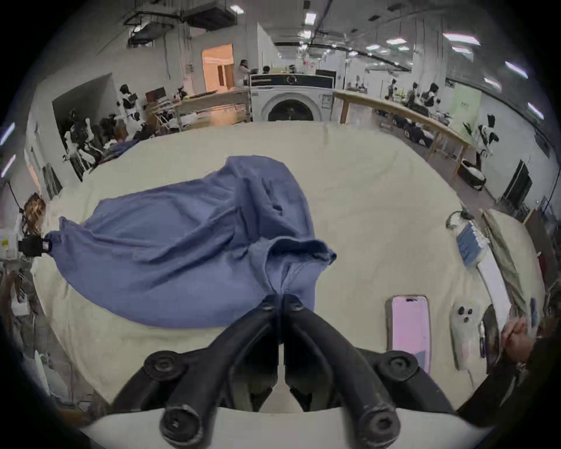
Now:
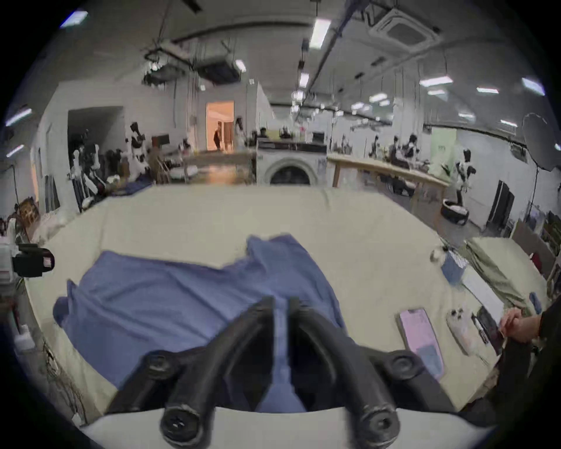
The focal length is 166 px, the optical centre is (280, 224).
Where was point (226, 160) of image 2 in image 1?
[221, 101]
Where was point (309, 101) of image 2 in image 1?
[319, 40]
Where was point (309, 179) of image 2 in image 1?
[312, 114]
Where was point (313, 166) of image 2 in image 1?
[316, 100]
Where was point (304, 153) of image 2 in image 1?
[305, 87]
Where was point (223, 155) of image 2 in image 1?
[216, 95]
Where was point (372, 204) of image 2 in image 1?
[382, 144]
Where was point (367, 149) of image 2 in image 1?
[383, 92]
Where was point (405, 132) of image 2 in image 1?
[426, 80]
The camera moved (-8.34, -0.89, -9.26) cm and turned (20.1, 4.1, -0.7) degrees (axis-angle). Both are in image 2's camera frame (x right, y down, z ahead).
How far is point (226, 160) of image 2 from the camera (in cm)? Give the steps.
In image 1: (221, 101)
Lens distortion: too large to triangulate
Estimated depth ≈ 143.2 cm
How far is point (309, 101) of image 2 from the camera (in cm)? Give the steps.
In image 1: (319, 40)
Lens distortion: too large to triangulate
Estimated depth ≈ 628.1 cm
